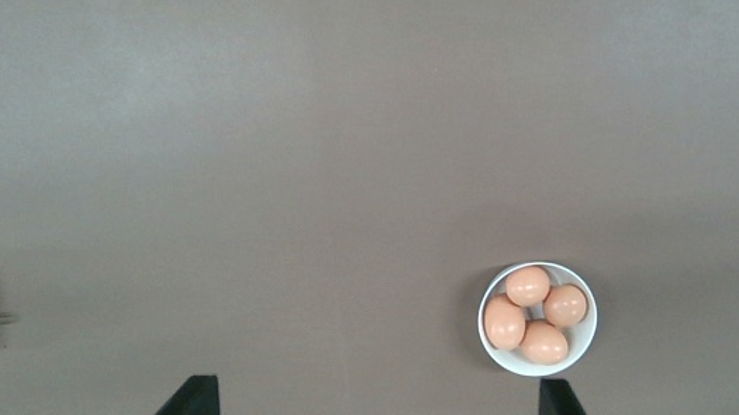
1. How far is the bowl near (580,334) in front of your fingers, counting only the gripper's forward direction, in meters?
0.360 m
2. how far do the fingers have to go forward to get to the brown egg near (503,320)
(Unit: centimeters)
35.5 cm
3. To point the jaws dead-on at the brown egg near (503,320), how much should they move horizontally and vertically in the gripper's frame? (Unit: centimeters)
Right 9.5 cm, down 10.7 cm
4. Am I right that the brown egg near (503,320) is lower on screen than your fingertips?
No
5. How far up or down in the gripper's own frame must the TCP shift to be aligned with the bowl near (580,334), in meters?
Down 0.123 m
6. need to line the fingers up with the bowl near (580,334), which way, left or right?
Right
